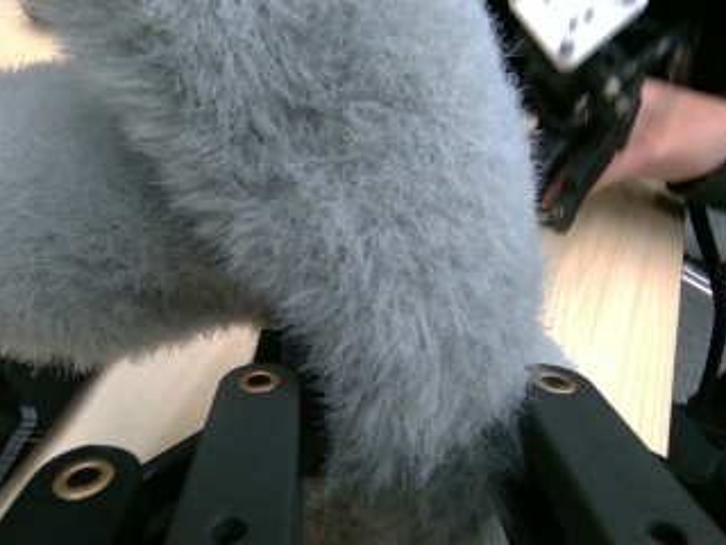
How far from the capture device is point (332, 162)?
67mm

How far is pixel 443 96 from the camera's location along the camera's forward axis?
6.9cm

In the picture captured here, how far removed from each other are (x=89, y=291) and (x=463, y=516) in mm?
71

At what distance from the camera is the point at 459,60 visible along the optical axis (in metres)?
0.069

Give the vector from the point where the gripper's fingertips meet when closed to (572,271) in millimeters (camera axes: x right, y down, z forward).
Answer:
(130, -7, 209)

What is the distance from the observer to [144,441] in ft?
0.645

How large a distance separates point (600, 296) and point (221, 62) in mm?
306

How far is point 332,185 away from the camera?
67mm

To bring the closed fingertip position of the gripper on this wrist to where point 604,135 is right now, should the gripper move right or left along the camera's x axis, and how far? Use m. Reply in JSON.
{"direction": "right", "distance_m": 0.118}

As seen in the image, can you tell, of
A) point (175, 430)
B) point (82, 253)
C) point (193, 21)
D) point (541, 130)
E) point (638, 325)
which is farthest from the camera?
point (638, 325)

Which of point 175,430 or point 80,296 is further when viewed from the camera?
point 175,430

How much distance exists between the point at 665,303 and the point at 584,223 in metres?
0.072

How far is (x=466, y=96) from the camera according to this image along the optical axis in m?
0.070

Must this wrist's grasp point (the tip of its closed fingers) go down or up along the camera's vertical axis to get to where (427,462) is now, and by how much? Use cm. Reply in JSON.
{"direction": "down", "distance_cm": 2.1}

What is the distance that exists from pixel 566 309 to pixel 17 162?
288 mm

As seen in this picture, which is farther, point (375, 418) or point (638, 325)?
point (638, 325)

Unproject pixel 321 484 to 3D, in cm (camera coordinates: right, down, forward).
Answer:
(-0.7, 3.3, 7.6)

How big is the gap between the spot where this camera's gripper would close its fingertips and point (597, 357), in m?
0.224

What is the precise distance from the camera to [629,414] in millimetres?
274

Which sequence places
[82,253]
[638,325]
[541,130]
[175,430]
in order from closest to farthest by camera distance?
[82,253], [175,430], [541,130], [638,325]

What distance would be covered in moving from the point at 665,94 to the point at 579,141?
75 mm

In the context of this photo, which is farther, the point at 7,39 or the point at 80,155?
the point at 7,39

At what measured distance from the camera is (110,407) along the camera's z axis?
0.199m

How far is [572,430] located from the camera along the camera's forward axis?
66mm

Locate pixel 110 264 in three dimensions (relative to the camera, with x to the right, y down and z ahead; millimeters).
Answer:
(-45, -1, 83)

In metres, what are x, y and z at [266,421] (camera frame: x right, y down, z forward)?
(-0.013, 0.020, 0.065)
